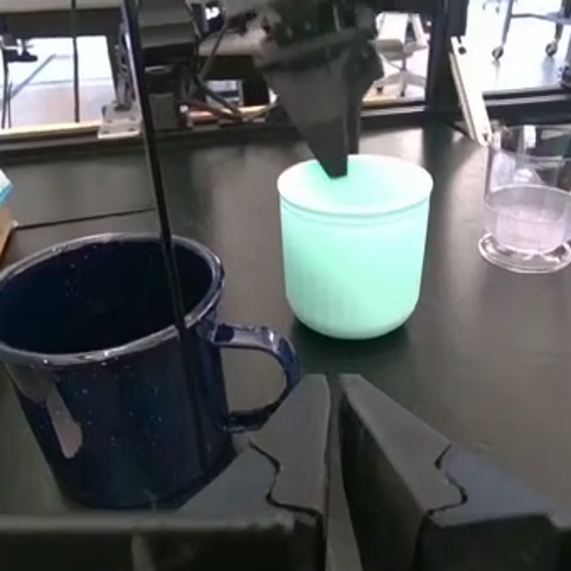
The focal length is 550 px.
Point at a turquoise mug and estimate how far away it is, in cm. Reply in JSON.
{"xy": [356, 216], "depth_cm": 28.0}
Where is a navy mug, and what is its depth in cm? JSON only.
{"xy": [71, 317], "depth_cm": 26.8}
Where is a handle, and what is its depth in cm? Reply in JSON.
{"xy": [240, 337], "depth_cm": 23.3}
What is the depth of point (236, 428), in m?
0.26
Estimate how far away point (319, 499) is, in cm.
6.1
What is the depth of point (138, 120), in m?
0.71
